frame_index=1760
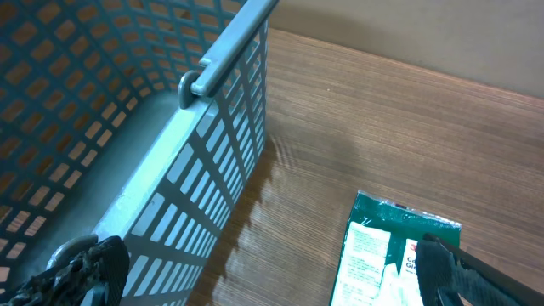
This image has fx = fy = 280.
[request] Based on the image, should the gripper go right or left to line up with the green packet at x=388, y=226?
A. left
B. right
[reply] B
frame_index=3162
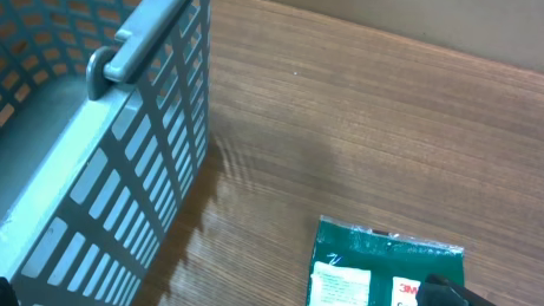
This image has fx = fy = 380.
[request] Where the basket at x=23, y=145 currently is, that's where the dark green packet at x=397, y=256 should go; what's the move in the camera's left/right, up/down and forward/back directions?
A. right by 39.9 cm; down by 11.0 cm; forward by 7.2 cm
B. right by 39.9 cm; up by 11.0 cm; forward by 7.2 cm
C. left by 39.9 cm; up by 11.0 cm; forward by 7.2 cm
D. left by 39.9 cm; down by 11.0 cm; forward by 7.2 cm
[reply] C
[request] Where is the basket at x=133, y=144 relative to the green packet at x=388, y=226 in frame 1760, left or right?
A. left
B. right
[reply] A
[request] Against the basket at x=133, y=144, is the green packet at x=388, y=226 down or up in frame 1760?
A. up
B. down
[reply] B
